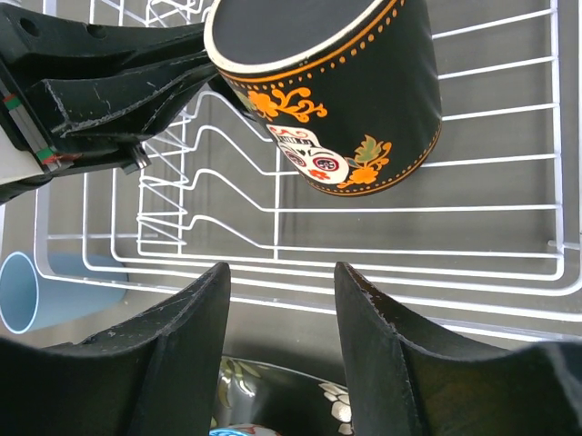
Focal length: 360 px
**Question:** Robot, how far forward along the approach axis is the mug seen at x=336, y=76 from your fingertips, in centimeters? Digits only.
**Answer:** 6.1

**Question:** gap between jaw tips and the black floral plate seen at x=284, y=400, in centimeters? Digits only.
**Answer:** 20.0

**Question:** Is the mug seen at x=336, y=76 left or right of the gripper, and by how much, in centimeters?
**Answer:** right by 2.3

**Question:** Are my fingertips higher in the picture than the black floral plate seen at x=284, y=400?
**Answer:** yes

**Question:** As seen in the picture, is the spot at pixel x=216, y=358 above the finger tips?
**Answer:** no

